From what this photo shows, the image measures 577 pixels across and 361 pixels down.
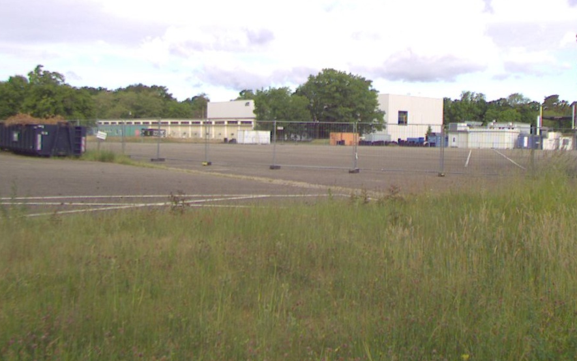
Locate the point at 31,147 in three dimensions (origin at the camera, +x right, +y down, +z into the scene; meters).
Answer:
(-12.26, -1.54, 31.17)

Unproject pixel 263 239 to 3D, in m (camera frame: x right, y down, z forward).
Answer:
(-0.25, 0.57, 6.52)

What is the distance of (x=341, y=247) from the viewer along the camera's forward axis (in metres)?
6.55

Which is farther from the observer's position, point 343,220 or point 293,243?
point 343,220

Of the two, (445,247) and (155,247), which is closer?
(155,247)

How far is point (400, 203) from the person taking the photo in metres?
9.53

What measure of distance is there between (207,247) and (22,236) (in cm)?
163

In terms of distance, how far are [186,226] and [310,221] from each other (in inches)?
60.7

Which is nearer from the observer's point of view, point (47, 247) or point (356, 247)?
point (47, 247)

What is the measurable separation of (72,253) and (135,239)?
2.04 feet

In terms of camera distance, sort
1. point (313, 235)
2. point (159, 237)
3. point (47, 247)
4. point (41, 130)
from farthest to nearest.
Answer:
point (41, 130), point (313, 235), point (159, 237), point (47, 247)

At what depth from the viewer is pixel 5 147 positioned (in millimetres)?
34529

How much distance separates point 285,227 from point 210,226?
81 cm

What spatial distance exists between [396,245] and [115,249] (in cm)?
256

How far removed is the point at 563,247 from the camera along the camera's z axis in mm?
5405

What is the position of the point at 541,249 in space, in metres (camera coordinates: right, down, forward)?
(2.31, 0.61, 5.89)

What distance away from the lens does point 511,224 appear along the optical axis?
643 centimetres

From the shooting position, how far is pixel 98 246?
6.00 meters

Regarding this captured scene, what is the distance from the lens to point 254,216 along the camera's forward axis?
7.27 metres

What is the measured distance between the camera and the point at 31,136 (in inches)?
1223

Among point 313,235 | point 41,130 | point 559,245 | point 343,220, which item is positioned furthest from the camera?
point 41,130

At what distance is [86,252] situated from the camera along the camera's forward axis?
5.74 m

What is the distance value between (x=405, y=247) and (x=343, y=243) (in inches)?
24.4
